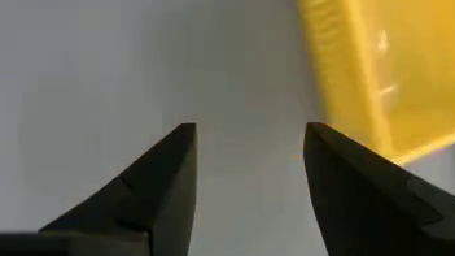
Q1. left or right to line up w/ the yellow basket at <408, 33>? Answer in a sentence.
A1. Measured against the claw, the yellow basket at <408, 33> lies right.

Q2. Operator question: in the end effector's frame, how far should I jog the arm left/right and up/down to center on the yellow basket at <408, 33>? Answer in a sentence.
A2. To center the yellow basket at <408, 33> on the tool axis, the gripper moves 0.124 m to the right and 0.024 m down.

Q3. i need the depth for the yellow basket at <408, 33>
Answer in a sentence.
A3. The z-distance from the camera to the yellow basket at <408, 33> is 0.306 m.

